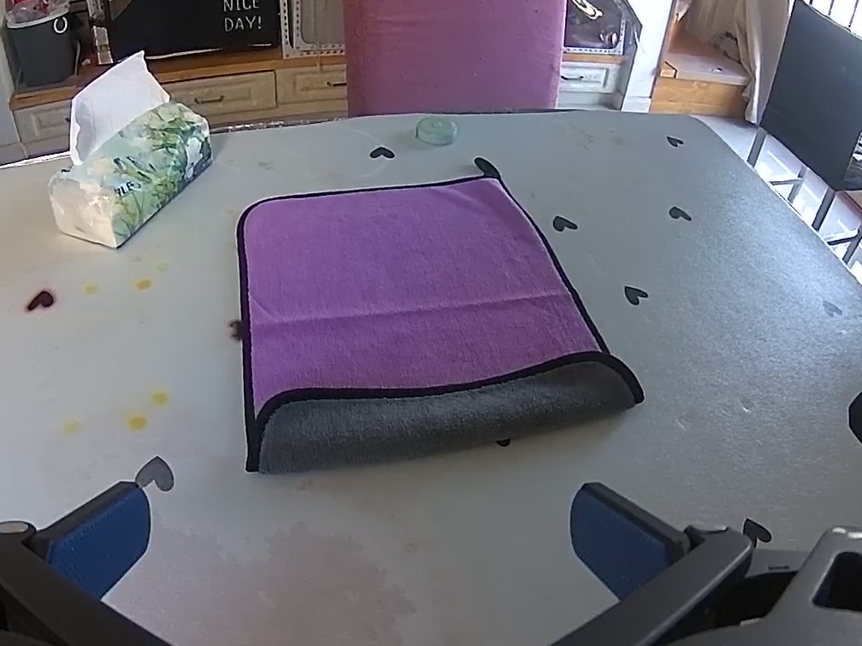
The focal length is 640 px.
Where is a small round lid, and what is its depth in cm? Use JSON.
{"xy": [435, 132], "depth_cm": 73.6}
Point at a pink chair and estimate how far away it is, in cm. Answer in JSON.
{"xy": [452, 25], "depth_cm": 184.7}
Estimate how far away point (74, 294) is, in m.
0.54
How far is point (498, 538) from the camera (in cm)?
39.4
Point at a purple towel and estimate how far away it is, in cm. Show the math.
Location: (405, 281)
Opposite edges: (242, 341), (580, 296)
Apparent size = √((580 - 242)² + (341 - 296)²) = 341 px
Actual size ≈ 29.7 cm
Depth = focal length × actual size / apparent size = 640 × 29.7 / 341 = 55.7 cm
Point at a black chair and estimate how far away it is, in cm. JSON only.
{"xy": [824, 102], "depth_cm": 138.9}
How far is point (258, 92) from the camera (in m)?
2.15
